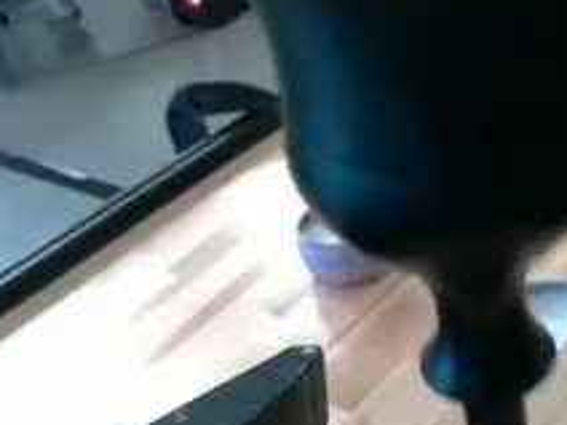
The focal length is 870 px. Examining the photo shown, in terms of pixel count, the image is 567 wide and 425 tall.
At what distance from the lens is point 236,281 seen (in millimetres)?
609

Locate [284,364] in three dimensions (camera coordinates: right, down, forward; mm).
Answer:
(0, 17, 100)

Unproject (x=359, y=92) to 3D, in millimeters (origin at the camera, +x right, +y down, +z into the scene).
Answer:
(5, -8, 56)

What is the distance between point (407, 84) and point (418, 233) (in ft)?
0.035

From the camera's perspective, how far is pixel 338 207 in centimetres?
6.2

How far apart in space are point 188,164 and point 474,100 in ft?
2.279

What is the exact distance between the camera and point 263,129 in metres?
0.782

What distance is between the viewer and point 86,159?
3075 mm

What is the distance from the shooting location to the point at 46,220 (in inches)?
108.87

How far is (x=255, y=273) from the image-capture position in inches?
24.02

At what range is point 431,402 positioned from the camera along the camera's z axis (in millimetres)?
460

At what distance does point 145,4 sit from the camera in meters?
4.404

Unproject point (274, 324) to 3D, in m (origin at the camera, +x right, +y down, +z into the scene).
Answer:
(-0.004, 0.070, 0.557)

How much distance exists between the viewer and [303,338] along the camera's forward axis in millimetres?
539

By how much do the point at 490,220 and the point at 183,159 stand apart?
698mm
